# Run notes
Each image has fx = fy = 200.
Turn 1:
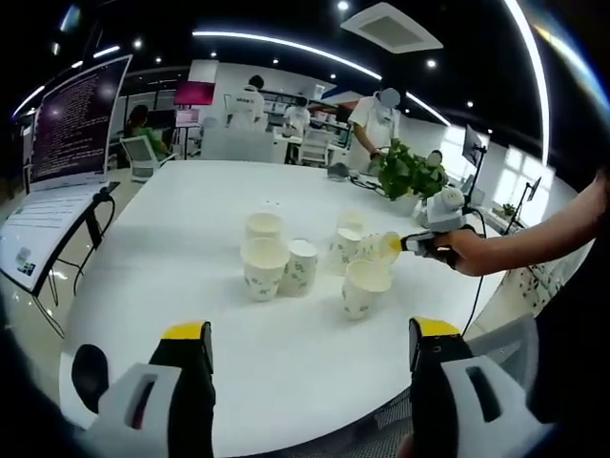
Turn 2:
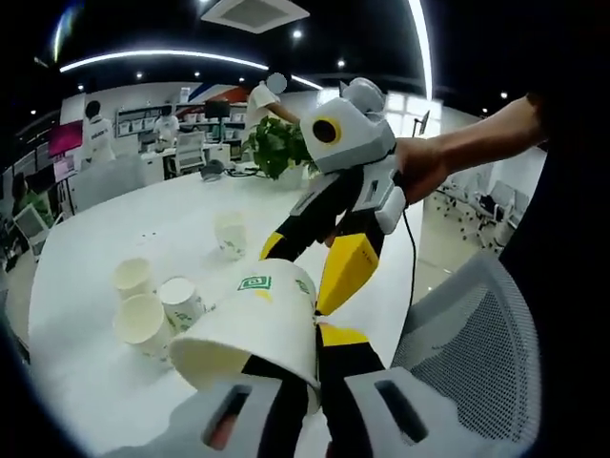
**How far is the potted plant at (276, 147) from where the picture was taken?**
About 70.1 cm.

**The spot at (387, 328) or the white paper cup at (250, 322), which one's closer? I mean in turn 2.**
The white paper cup at (250, 322).

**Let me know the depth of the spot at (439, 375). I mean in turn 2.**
About 17.1 cm.

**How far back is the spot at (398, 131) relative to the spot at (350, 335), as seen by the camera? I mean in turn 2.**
About 440.6 cm.

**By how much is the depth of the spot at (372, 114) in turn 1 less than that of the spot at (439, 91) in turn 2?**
204.5 cm.

